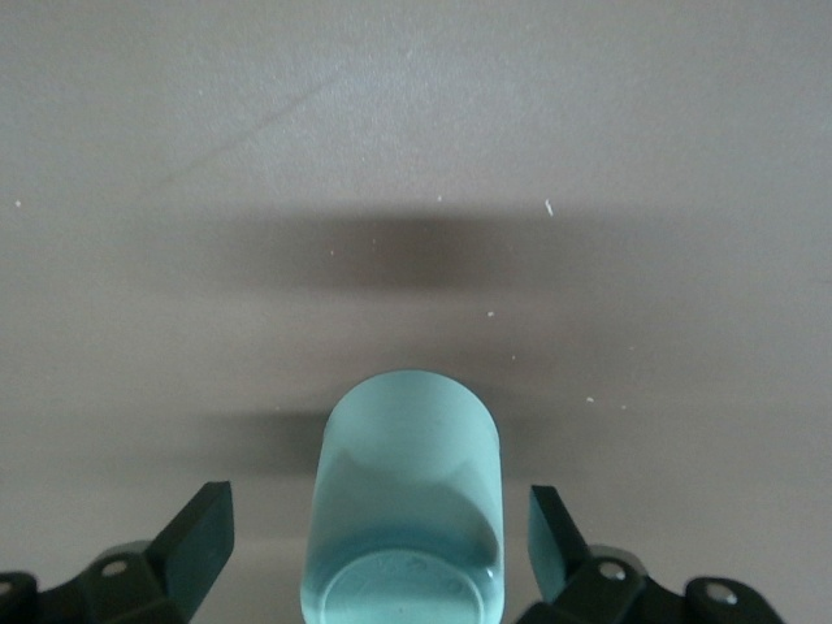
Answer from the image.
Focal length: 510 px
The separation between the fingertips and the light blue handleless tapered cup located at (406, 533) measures 40 millimetres.
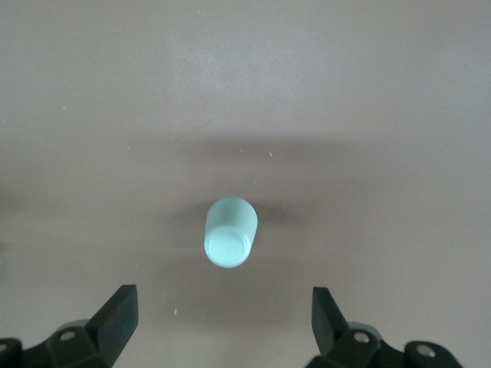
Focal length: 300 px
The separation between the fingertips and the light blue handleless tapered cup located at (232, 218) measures 208 millimetres.
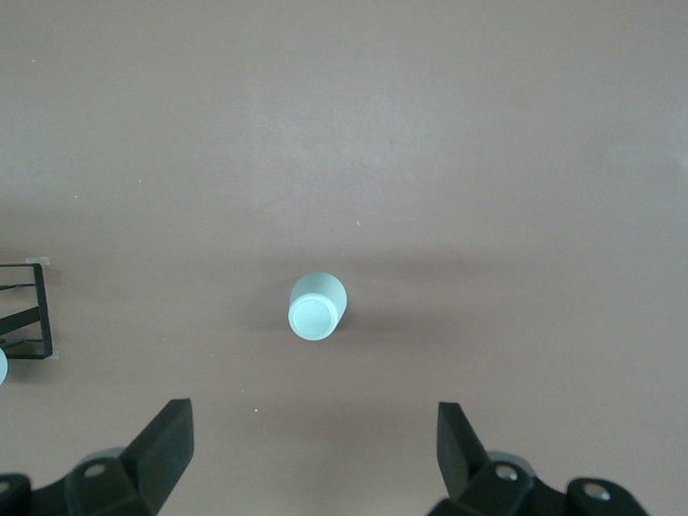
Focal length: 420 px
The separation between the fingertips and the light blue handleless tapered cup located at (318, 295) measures 305 millimetres.
